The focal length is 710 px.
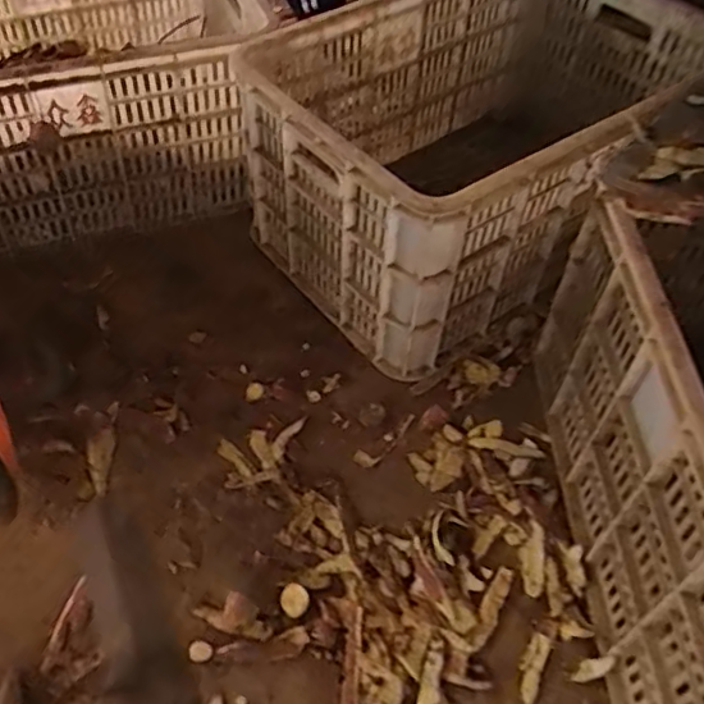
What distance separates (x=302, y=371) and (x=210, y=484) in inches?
6.94

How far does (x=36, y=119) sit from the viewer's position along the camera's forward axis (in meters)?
0.812

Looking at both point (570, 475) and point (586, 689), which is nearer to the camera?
point (586, 689)

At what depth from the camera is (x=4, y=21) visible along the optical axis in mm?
1019

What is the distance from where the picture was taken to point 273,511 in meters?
0.755

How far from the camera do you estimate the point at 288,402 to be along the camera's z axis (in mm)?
840

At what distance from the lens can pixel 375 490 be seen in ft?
2.544

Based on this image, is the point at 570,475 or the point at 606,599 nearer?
the point at 606,599

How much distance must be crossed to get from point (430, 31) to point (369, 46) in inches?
5.27

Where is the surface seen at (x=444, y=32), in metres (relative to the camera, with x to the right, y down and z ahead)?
(0.134, -0.462, 1.020)

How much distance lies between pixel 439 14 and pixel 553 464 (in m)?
0.630

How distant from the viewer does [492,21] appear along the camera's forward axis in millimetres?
1082

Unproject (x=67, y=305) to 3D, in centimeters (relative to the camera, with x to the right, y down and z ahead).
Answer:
(-37.0, -6.0, 90.3)

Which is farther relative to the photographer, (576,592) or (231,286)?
(231,286)

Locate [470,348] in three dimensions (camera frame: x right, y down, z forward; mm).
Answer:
(146, -5, 901)

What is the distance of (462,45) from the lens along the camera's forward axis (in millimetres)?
1041

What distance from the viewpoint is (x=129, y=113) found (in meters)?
0.857

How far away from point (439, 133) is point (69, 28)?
62.1 cm

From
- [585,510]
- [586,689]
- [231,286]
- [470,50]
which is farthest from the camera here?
[470,50]

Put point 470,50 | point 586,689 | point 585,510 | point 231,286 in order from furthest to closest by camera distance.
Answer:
point 470,50, point 231,286, point 585,510, point 586,689

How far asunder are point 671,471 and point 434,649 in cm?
26.5

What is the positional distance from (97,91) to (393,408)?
1.675ft

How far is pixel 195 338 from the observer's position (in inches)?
34.80
